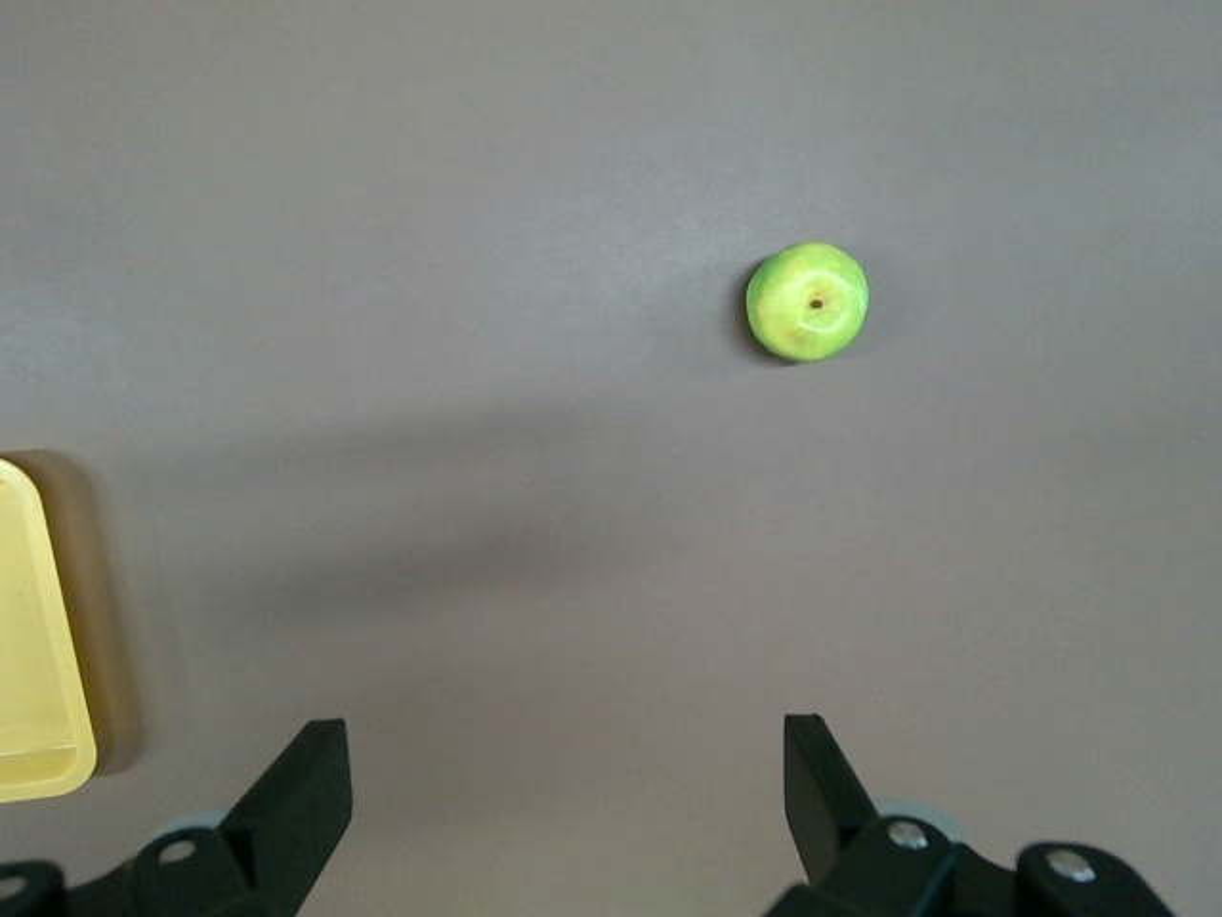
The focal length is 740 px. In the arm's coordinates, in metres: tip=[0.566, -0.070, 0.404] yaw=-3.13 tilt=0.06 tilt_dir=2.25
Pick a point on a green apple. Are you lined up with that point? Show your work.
Green apple: pixel (808, 295)
Going straight down, the gripper lands at: (576, 453)
Gap right in the image ≈ 0.157 m
Gap up in the image ≈ 0.114 m
Image right, in the arm's axes = (cos(yaw), sin(yaw)) = (cos(-3.13), sin(-3.13)) = (-1.000, -0.012)
Image up, in the arm's axes = (-sin(yaw), cos(yaw)) = (0.012, -1.000)
Move = gap right · image right + gap up · image up = 0.157 · (-1.000, -0.012) + 0.114 · (0.012, -1.000) = (-0.156, -0.116) m
Target = tip + move = (0.566, -0.070) + (-0.156, -0.116) = (0.410, -0.186) m
Distance to move = √((-0.156)² + (-0.116)²) = 0.194 m
Lined up (within 0.02 m)? 0.194 ≥ 0.02, so no
